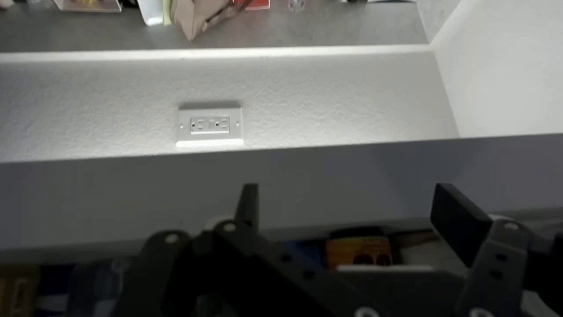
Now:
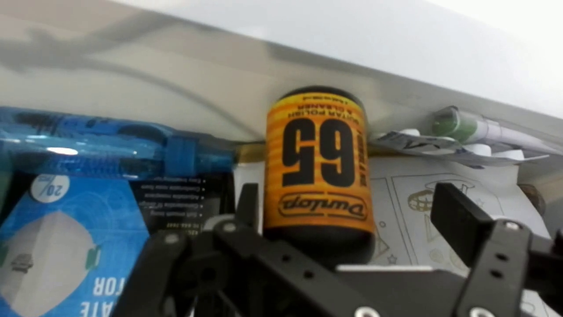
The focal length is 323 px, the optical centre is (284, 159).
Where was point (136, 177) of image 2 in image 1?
hidden
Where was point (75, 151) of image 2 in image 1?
hidden
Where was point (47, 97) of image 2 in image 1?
hidden
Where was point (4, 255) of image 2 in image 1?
out of view
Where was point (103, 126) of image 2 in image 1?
hidden
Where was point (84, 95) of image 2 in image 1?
hidden
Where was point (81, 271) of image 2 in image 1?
out of view
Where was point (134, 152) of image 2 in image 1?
hidden
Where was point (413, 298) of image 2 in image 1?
on the gripper
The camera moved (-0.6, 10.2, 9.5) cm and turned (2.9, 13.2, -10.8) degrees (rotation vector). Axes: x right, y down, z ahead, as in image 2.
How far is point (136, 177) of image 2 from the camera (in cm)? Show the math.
Match in image 1: hidden, so can't triangulate
Depth: about 17.8 cm
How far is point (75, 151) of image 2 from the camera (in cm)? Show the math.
Match in image 1: hidden, so can't triangulate
Depth: about 16.3 cm
